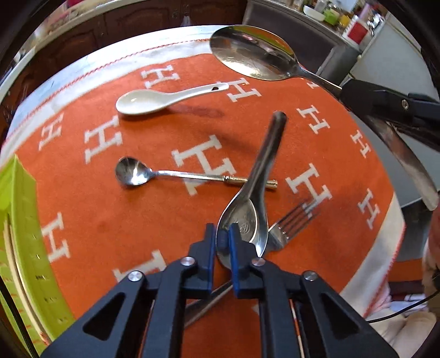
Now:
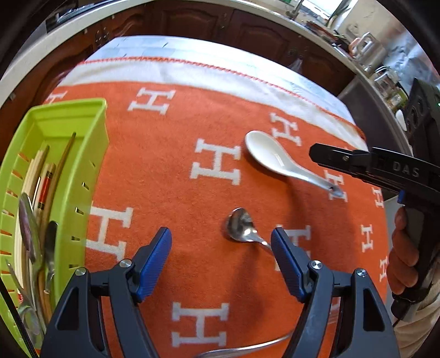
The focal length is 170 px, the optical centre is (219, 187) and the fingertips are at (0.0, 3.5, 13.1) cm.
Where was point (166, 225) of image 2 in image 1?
[83, 208]
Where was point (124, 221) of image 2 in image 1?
[59, 225]
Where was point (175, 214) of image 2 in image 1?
[85, 196]
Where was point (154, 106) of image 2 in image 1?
[53, 135]
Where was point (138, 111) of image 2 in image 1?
[44, 146]
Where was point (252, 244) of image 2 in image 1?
[152, 181]
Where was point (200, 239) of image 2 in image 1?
[108, 203]
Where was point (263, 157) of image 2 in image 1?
[136, 108]
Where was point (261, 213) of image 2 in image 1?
[151, 151]
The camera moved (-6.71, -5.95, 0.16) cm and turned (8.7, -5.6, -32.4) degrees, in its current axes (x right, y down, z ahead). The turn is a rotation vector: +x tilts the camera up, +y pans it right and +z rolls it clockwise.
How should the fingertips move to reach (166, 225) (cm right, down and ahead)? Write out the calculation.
In image 1: (83, 208)
Lens distortion: too large to triangulate
Estimated depth ≈ 12.8 cm
Right of the camera ≈ -4.2 cm
Down from the camera ≈ 3.0 cm
Offset = (right, down, depth) - fingertips = (-4.2, 3.0, 12.8) - (0.0, 3.5, 13.1) = (-4.2, -0.5, -0.3) cm
If I closed now, would that point be between the fingertips? maybe
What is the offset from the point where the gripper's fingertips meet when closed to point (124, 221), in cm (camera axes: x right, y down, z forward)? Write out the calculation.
In image 1: (59, 225)
Lens distortion: too large to triangulate
Estimated depth ≈ 11.9 cm
Right of the camera ≈ -7.6 cm
Down from the camera ≈ 2.7 cm
Offset = (right, down, depth) - fingertips = (-7.6, 2.7, 11.9) - (0.0, 3.5, 13.1) = (-7.6, -0.8, -1.2) cm
If I closed now, would that point be between the fingertips? no
